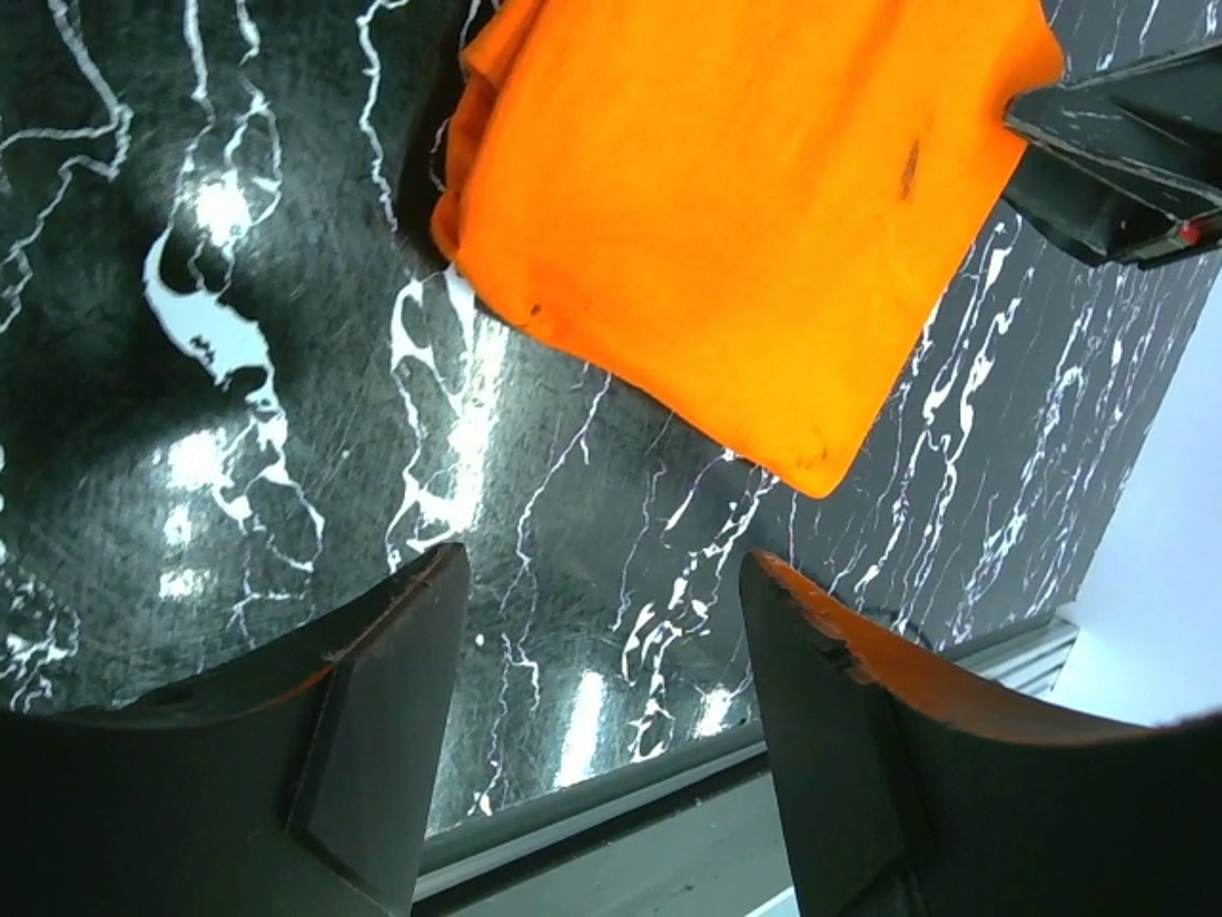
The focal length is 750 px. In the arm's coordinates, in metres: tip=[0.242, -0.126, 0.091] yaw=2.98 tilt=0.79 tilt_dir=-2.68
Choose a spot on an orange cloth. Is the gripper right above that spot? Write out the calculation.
Orange cloth: at (722, 199)
Spot straight below the gripper: (419, 436)
Gap right in the picture ≈ 0.085 m
Gap up in the picture ≈ 0.061 m
Picture right, in the arm's axes = (cos(yaw), sin(yaw)) = (cos(2.98), sin(2.98)) = (-0.987, 0.161)
Picture up, in the arm's axes = (-sin(yaw), cos(yaw)) = (-0.161, -0.987)
Move = gap right * picture right + gap up * picture up = 0.085 * (-0.987, 0.161) + 0.061 * (-0.161, -0.987) = (-0.094, -0.047) m
Target = tip + move = (0.242, -0.126) + (-0.094, -0.047) = (0.148, -0.173) m
Distance to move = sqrt((-0.094)^2 + (-0.047)^2) = 0.105 m
Lined up (within 0.02 m)? 0.105 >= 0.02, so no
